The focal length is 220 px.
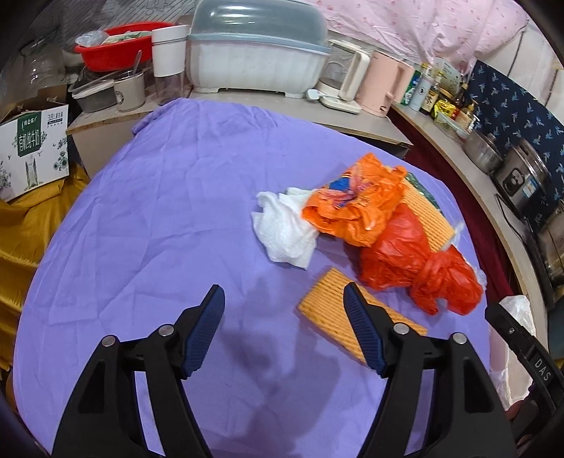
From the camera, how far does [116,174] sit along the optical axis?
0.732 feet

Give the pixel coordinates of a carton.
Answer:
[32,148]

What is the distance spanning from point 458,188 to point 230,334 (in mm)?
718

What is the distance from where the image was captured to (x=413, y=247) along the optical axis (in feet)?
0.623

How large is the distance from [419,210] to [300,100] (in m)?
0.496

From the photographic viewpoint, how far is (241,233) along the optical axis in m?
0.221

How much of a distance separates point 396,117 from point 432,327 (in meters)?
0.775

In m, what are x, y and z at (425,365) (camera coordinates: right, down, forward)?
(0.055, 0.053, 0.058)

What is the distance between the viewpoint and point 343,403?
0.464ft

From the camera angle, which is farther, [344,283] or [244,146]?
[244,146]

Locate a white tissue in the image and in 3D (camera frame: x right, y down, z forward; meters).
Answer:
[286,229], at (0.003, 0.001, 0.195)

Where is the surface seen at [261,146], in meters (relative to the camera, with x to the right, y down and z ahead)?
(-0.032, -0.125, 0.314)

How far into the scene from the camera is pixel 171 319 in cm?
15.6

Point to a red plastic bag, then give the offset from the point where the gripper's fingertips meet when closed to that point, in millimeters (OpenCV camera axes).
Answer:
[416, 268], offset (138, 6, 61)

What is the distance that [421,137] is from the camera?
598mm

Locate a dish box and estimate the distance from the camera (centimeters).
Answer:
[254, 60], 42.2 centimeters

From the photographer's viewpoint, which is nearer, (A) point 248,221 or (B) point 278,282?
(B) point 278,282

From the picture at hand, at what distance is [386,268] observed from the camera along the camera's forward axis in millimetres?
199

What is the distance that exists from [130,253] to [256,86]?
532mm

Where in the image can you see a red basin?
(120,46)

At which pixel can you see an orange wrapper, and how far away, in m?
[356,208], 0.187 m

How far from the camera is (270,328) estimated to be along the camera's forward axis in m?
0.173

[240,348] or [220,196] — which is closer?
[240,348]
